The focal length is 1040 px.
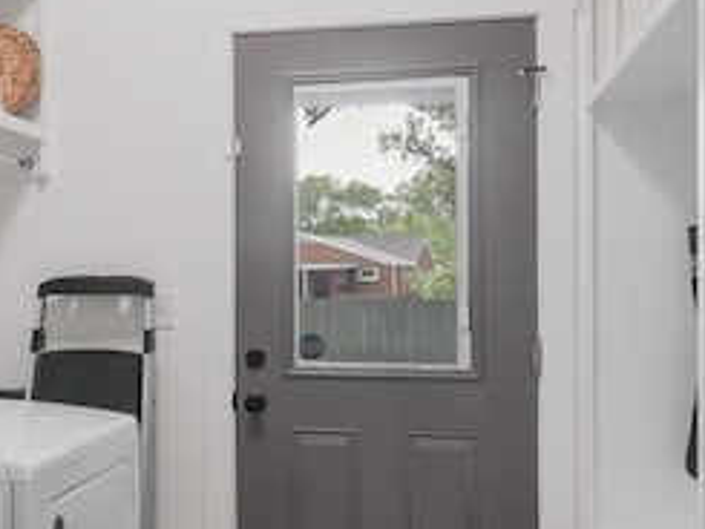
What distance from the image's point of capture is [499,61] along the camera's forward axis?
3.16 meters

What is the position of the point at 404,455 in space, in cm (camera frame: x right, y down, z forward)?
(15, 58, 316)

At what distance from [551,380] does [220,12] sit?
1478 mm

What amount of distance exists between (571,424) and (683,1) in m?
1.64

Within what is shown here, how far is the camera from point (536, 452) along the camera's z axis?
313 centimetres

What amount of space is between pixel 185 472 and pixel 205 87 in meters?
1.20

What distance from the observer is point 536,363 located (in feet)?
10.3

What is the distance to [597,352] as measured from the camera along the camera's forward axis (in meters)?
2.85

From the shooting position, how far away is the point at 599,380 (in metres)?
2.83

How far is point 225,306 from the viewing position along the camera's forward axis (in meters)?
3.18

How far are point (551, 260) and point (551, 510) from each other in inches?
28.4

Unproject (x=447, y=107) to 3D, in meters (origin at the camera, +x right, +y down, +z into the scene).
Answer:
(0.27, -0.46, 3.19)

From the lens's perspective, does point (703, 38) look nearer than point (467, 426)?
Yes

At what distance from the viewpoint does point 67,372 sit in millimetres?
3044

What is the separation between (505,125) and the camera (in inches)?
124

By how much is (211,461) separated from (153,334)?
1.41 feet

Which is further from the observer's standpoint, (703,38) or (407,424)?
(407,424)

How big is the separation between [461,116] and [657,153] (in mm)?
591

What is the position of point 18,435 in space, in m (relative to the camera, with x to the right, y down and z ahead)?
(-0.76, 0.39, 2.27)

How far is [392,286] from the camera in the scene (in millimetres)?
3188

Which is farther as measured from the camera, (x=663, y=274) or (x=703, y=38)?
(x=663, y=274)
